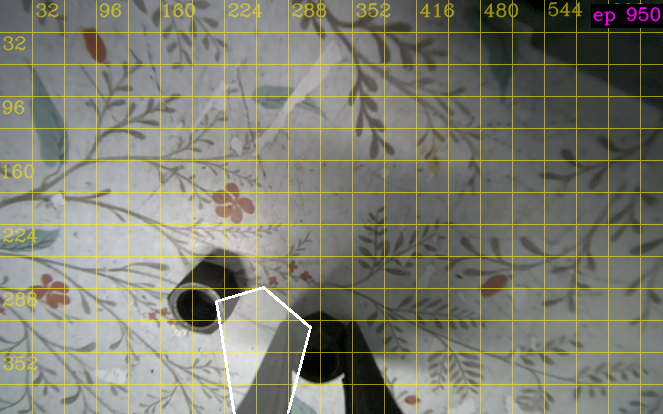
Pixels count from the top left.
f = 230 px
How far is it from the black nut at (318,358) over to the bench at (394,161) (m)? 0.075
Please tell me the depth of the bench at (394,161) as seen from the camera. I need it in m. 0.079
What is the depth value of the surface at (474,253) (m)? 0.086
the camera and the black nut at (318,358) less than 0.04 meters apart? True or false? False.
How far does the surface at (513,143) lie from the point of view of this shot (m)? 0.076
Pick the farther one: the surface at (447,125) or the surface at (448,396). surface at (448,396)
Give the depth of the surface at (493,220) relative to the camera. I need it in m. 0.082
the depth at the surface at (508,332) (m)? 0.093
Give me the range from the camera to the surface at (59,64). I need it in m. 0.075
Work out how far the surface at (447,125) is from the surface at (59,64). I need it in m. 0.127
